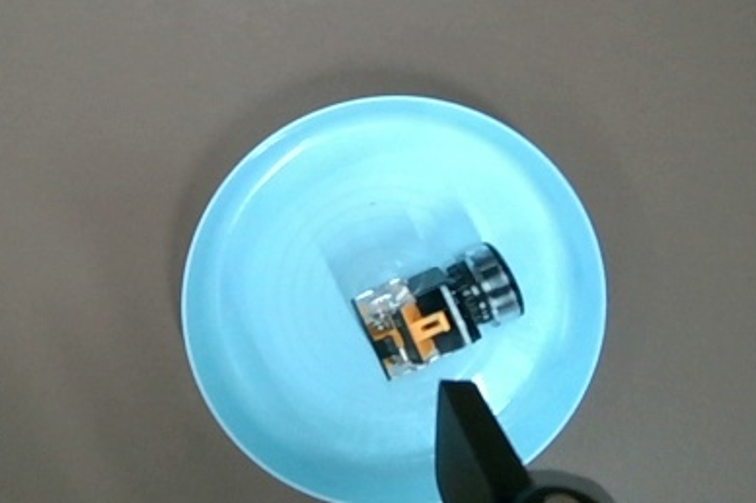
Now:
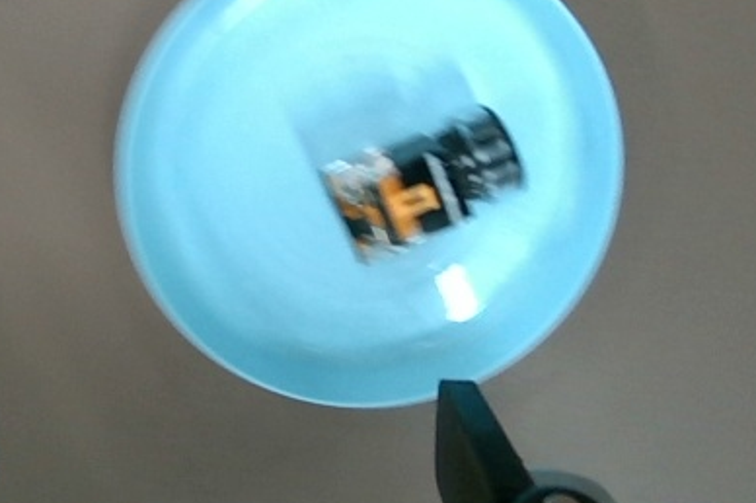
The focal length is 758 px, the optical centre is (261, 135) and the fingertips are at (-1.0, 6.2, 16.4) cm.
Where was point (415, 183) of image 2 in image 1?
[433, 310]
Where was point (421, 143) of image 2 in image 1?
[436, 275]
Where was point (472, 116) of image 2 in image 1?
[477, 251]
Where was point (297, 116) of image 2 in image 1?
[329, 252]
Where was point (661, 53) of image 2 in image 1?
[635, 196]
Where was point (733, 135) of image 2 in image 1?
[702, 264]
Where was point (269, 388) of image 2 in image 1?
[307, 492]
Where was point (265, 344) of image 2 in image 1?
[304, 453]
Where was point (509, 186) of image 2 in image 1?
[511, 311]
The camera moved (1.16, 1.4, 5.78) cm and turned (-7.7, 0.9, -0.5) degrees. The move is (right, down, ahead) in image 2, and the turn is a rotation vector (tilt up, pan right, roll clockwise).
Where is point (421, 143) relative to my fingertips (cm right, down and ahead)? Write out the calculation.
Match in image 1: (436, 275)
Lens distortion: small
With the camera's turn undone = (436, 275) rotated by (7.7, -0.9, 0.5) degrees = (420, 173)
Disparity in y = 173 - 143 = 30 px
Pixels from centre = 173 - 135 = 38 px
Depth = (focal length * move down - pixels from centre * move ahead) / disparity = (758 * 1.4 - 38 * 5.78) / 30 = (1061.2 - 219.64) / 30 = 841.56 / 30 = 28.1 cm
Right of the camera = (x - centre x) * depth / focal length = (421 - 261) * 28.1 / 758 = 5.9 cm
Down from the camera = (y - centre y) * depth / focal length = (143 - 135) * 28.1 / 758 = 0.3 cm
Offset = (right, down, depth) - fingertips = (5.9, 0.3, 28.1) - (-1.0, 6.2, 16.4) = (6.9, -5.9, 11.7) cm
Between the fingers? no
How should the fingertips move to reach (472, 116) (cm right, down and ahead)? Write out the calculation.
Match in image 1: (477, 251)
Lens distortion: small
With the camera's turn undone = (477, 251) rotated by (7.7, -0.9, 0.5) degrees = (461, 150)
Disparity in y = 150 - 116 = 34 px
Pixels from centre = 150 - 135 = 15 px
Depth = (focal length * move down - pixels from centre * move ahead) / disparity = (758 * 1.4 - 15 * 5.78) / 34 = (1061.2 - 86.7) / 34 = 974.5 / 34 = 28.7 cm
Right of the camera = (x - centre x) * depth / focal length = (472 - 261) * 28.7 / 758 = 8.0 cm
Down from the camera = (y - centre y) * depth / focal length = (116 - 135) * 28.7 / 758 = -0.7 cm
Offset = (right, down, depth) - fingertips = (8.0, -0.7, 28.7) - (-1.0, 6.2, 16.4) = (9.0, -6.9, 12.3) cm
Between the fingers? no
